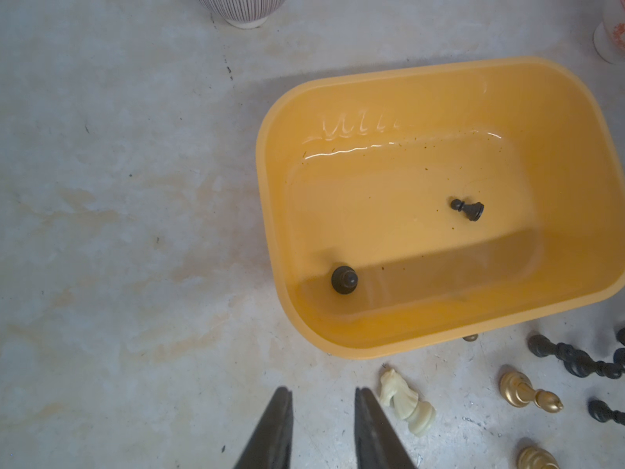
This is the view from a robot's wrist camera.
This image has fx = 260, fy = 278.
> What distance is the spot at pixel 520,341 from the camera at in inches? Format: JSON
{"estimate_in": 8.5}
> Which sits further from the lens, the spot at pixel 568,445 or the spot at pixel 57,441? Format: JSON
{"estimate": "spot at pixel 568,445"}
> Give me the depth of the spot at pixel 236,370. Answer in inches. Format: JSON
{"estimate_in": 7.6}
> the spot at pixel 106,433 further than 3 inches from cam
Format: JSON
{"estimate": true}
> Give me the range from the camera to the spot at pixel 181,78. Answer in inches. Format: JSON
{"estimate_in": 9.3}
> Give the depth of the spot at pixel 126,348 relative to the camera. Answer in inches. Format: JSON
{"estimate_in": 7.5}
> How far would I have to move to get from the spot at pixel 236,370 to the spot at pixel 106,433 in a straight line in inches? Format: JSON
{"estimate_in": 3.8}
